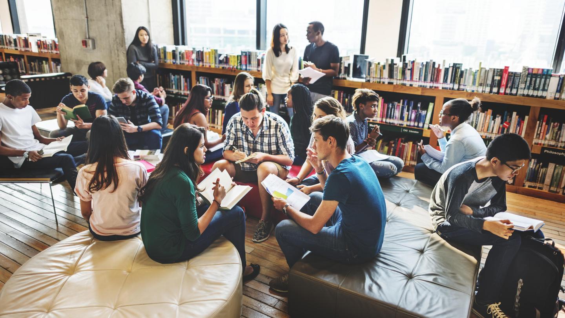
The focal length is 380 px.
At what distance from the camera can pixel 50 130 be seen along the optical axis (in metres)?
4.52

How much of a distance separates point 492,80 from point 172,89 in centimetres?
482

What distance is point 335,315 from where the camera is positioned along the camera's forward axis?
2008 millimetres

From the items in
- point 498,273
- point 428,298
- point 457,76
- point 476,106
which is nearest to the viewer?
point 428,298

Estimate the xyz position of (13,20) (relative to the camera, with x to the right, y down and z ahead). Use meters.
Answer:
(-6.94, -3.59, 9.91)

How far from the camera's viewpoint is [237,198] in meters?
2.42

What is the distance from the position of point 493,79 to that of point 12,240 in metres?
4.74

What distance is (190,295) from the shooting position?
5.99 feet

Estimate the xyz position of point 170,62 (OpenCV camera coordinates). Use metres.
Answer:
(-1.85, -1.60, 6.36)

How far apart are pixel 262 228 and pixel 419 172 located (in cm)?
153

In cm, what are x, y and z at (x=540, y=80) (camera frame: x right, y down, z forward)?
(259, -79, 385)

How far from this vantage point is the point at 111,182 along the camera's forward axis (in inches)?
83.2

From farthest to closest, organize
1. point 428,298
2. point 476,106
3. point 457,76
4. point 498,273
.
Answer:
1. point 457,76
2. point 476,106
3. point 498,273
4. point 428,298

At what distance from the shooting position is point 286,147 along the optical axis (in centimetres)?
329

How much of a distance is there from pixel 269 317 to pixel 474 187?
1447 millimetres

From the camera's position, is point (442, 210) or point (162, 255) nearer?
point (162, 255)

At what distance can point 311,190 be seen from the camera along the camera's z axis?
294cm

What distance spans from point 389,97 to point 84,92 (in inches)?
143

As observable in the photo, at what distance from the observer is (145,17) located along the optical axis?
21.2ft

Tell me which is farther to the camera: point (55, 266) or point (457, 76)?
point (457, 76)

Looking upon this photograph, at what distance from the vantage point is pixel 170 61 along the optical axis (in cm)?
636

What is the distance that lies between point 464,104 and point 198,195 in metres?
2.31

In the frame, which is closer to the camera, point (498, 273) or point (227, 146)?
point (498, 273)
